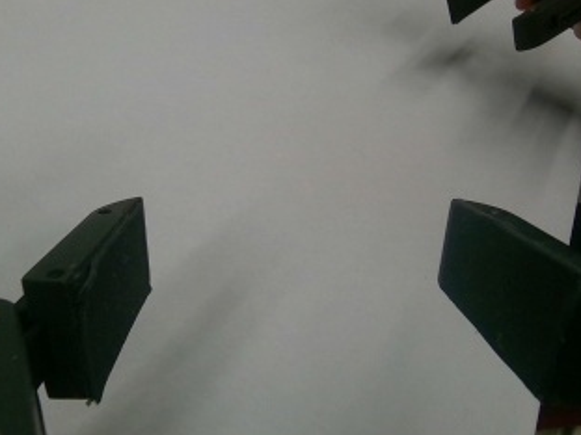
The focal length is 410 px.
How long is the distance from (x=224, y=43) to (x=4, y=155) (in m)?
0.155

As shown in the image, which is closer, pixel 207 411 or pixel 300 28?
pixel 207 411

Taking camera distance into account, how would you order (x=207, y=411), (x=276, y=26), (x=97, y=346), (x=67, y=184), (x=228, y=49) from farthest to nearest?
(x=276, y=26) → (x=228, y=49) → (x=67, y=184) → (x=207, y=411) → (x=97, y=346)

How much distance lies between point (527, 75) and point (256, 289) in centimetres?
35.1

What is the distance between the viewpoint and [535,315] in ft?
0.260

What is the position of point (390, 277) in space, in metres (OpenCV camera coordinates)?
(0.048, 0.030, 0.204)

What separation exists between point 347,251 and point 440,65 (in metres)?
0.222

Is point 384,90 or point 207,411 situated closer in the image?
point 207,411

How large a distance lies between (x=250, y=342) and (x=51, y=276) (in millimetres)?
107

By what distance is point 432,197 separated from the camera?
9.81 inches

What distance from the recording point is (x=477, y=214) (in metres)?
0.094

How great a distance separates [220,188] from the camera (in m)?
0.196

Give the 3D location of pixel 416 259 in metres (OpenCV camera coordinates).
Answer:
(0.065, 0.022, 0.217)

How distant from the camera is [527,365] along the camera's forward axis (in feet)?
0.264

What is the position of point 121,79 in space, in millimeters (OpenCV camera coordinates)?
(-93, -76, 214)

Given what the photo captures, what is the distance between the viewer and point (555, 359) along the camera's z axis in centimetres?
7.5

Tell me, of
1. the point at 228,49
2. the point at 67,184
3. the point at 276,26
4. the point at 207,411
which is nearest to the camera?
the point at 207,411

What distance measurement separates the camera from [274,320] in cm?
16.9

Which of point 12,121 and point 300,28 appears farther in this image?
point 300,28

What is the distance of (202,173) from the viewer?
197 mm

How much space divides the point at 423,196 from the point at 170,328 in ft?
0.546

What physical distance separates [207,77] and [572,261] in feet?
0.697

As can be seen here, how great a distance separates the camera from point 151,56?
232 millimetres
